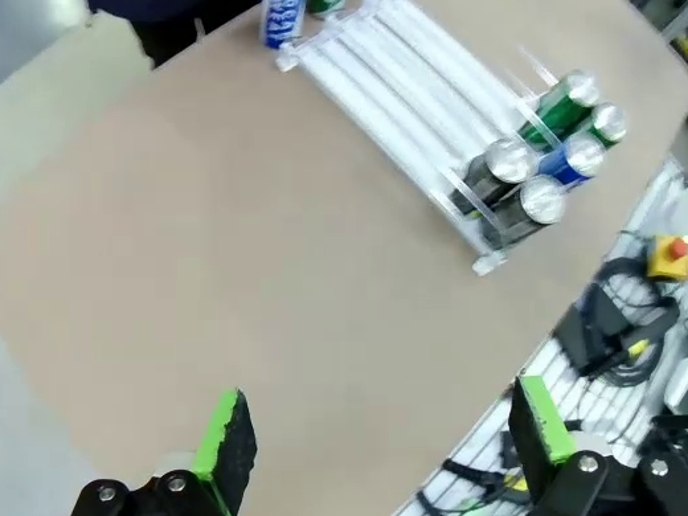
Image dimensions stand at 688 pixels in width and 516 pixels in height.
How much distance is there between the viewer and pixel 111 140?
52.8cm

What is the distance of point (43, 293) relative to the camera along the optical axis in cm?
47.3

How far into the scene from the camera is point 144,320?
489 mm

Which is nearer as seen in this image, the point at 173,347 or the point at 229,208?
the point at 173,347

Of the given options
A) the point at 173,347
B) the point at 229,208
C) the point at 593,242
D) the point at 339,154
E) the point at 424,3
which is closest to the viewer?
the point at 173,347

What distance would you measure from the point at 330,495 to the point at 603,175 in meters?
0.581

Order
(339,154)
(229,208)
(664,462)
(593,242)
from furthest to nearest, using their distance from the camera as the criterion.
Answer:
(593,242)
(339,154)
(229,208)
(664,462)

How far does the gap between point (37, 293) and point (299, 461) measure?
1.156 ft

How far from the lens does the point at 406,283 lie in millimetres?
549

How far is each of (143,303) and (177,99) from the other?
0.255m

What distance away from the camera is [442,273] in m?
0.560

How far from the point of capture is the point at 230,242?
525mm

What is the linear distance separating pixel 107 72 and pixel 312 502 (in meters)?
1.623

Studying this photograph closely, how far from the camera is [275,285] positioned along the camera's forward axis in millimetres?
523

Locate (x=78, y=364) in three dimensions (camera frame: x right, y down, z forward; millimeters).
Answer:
(-292, 117, 464)

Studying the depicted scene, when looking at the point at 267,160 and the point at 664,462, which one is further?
the point at 267,160

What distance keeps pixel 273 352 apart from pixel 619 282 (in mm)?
640

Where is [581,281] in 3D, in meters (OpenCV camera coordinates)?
(0.320, 0.031, 0.594)

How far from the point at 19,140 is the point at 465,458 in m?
1.680

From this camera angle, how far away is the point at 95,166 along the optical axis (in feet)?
1.697

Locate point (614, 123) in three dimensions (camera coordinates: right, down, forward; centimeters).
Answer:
(31.7, -15.8, 48.6)

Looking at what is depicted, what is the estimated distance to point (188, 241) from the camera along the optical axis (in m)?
0.517
